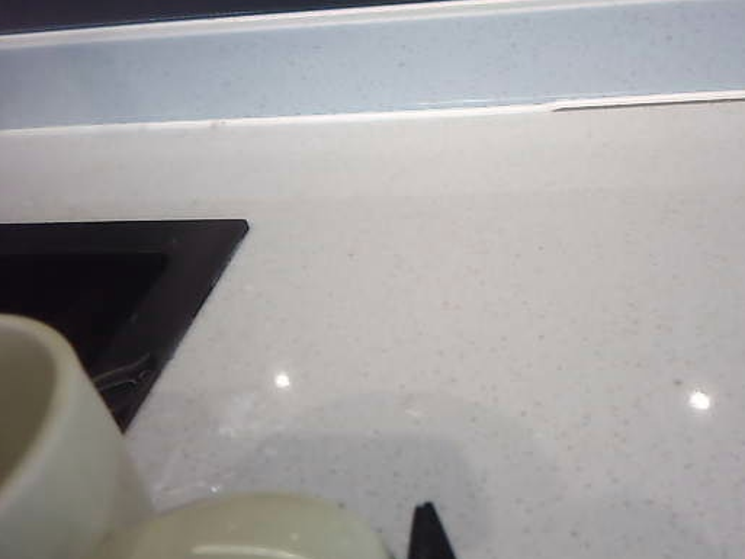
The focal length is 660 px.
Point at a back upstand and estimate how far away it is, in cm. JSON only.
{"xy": [440, 67], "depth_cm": 35.2}
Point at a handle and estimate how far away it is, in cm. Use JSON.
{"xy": [250, 546], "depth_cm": 7.7}
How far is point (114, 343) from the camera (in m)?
0.24
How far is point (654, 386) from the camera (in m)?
0.20
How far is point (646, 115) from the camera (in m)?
0.34
